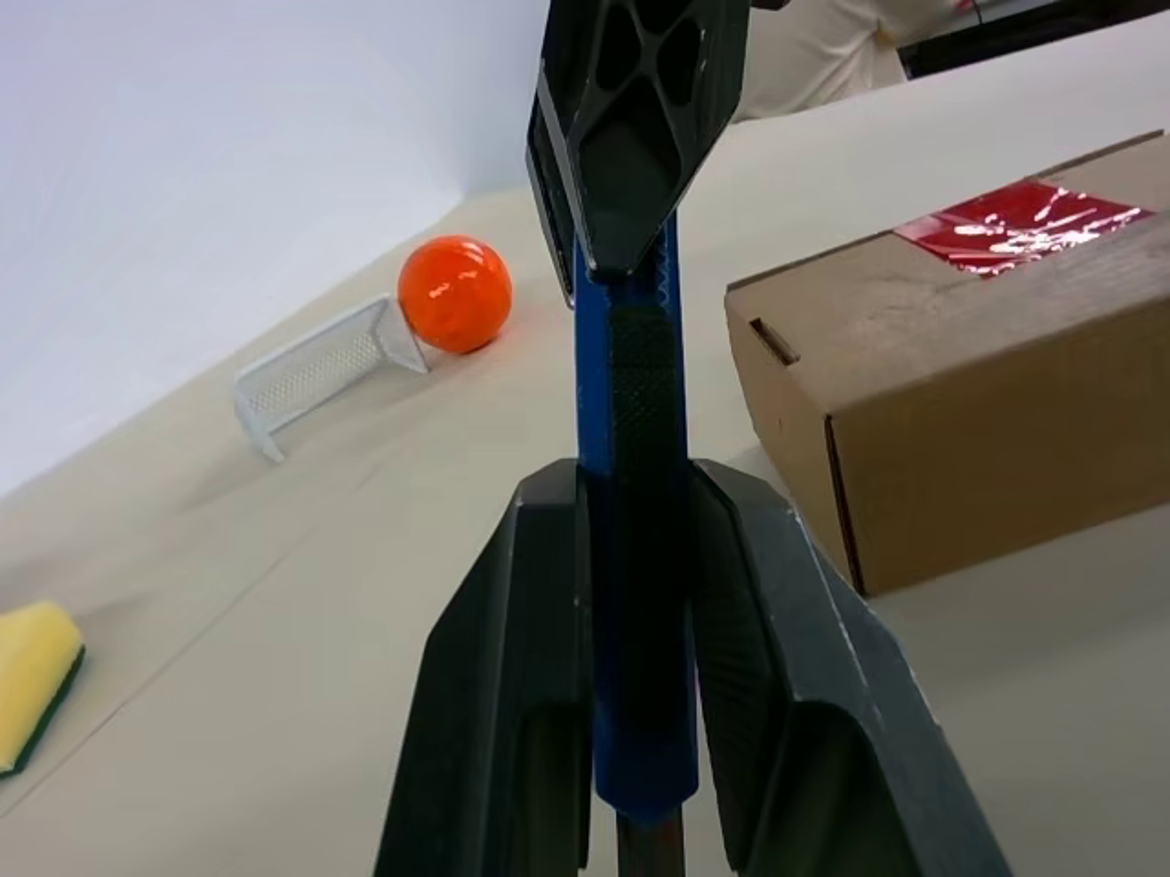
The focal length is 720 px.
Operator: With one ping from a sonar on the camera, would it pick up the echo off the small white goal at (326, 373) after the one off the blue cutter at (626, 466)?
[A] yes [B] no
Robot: A
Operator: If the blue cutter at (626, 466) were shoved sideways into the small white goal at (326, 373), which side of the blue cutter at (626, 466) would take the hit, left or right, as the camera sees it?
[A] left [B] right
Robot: A
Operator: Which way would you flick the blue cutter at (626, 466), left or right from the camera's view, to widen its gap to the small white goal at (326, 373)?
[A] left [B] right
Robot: B
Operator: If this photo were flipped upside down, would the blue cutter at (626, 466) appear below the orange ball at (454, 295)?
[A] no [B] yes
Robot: A
